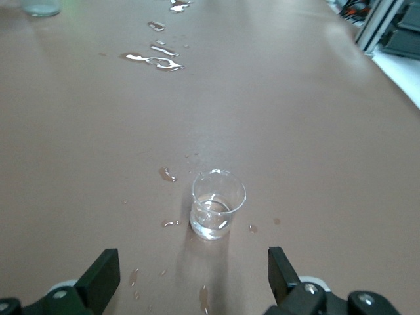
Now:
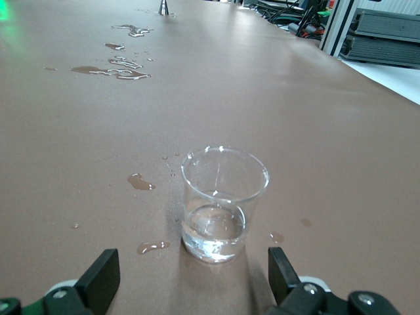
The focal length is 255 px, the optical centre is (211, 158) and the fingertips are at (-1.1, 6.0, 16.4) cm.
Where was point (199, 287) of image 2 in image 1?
[196, 253]
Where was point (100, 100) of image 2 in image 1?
[141, 93]
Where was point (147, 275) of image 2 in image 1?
[166, 240]
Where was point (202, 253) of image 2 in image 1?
[200, 233]
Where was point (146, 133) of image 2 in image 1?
[175, 131]
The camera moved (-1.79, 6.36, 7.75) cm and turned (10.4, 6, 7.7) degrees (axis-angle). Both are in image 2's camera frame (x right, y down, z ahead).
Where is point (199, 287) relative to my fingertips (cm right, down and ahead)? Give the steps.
Same point in image 1: (196, 253)
Lens distortion: small
Corrected for the turn = (196, 253) rotated by (-10.4, -6, -7.7) degrees = (184, 315)
Parallax in y = 315 - 287 = 28 px
Pixels from centre = 315 - 158 = 157 px
Depth = (focal length * move down - pixels from centre * move ahead) / parallax = (255 * 6.36 - 157 * 7.75) / 28 = (1621.8 - 1216.75) / 28 = 405.05 / 28 = 14.5 cm
Right of the camera = (x - centre x) * depth / focal length = (199 - 211) * 14.5 / 255 = -0.7 cm
Down from the camera = (y - centre y) * depth / focal length = (287 - 158) * 14.5 / 255 = 7.3 cm
From the fingertips = (right, down, depth) - fingertips = (-0.7, 7.3, 14.5) - (-1.1, 6.0, 16.4) = (0.4, 1.3, -1.9) cm
Between the fingers? maybe
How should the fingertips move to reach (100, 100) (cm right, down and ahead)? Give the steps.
Same point in image 1: (141, 93)
Lens distortion: small
Corrected for the turn = (141, 93) rotated by (-10.4, -6, -7.7) degrees = (108, 151)
Parallax in y = 151 - 100 = 51 px
Pixels from centre = 151 - 158 = -7 px
Depth = (focal length * move down - pixels from centre * move ahead) / parallax = (255 * 6.36 - (-7) * 7.75) / 51 = (1621.8 - (-54.25)) / 51 = 1676.05 / 51 = 32.9 cm
Right of the camera ~ -14.5 cm
Down from the camera ~ -7.5 cm
From the fingertips = (right, down, depth) - fingertips = (-14.5, -7.5, 32.9) - (-1.1, 6.0, 16.4) = (-13.4, -13.5, 16.5) cm
Between the fingers? no
